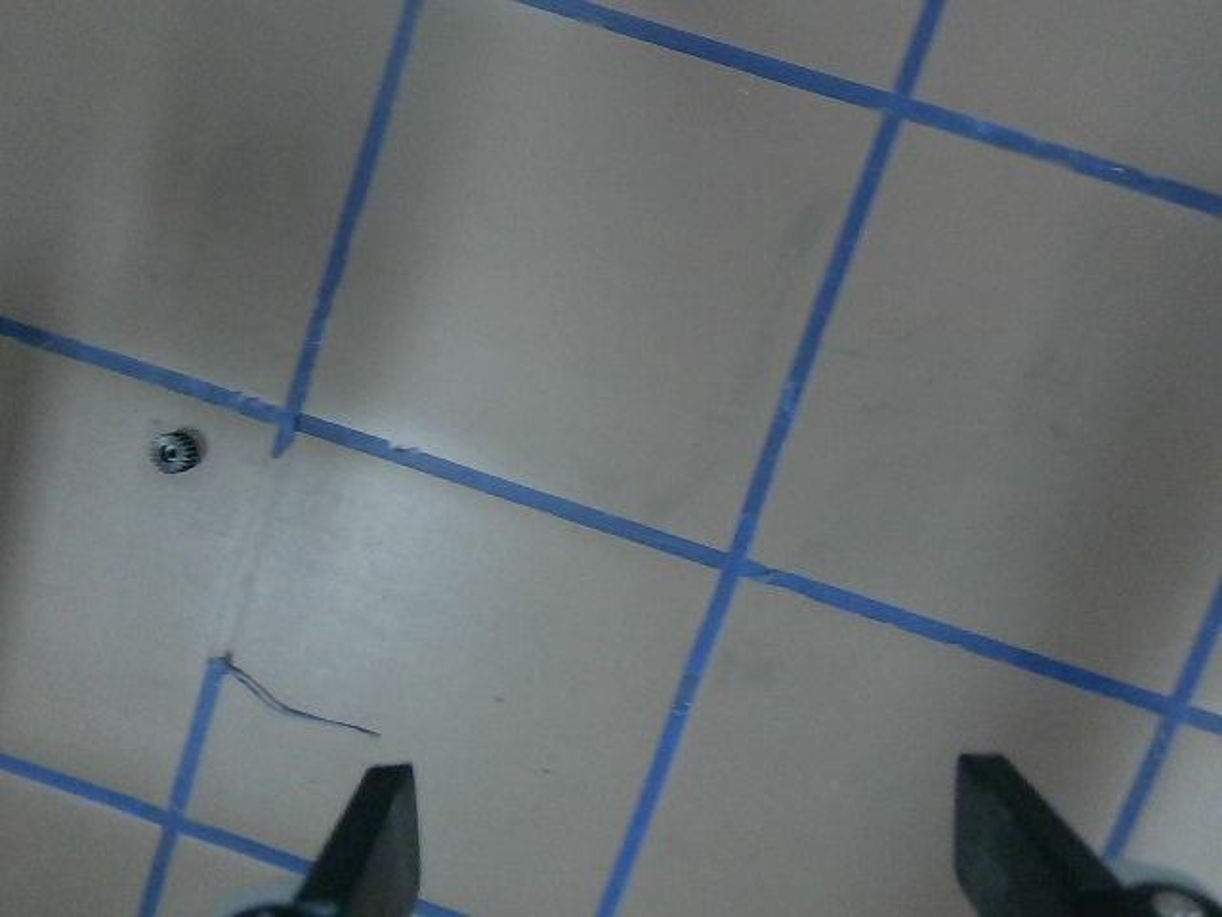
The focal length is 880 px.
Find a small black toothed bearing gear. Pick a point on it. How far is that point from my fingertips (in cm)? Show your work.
Where the fingertips would meet: pixel (682, 784), depth: about 16.0 cm
Small black toothed bearing gear: pixel (176, 453), depth: about 46.8 cm
Forward = object depth - fingertip depth = 46.8 - 16.0 = 30.8 cm
Right of the fingertips: about -24.7 cm
Down from the fingertips: about -6.0 cm
Straight-line distance = sqrt(forward^2 + right^2 + down^2) = sqrt(30.8^2 + (-24.7)^2 + (-6.0)^2) = 39.9 cm
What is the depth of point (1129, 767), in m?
0.456
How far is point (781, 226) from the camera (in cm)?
43.8
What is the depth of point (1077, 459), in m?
0.441
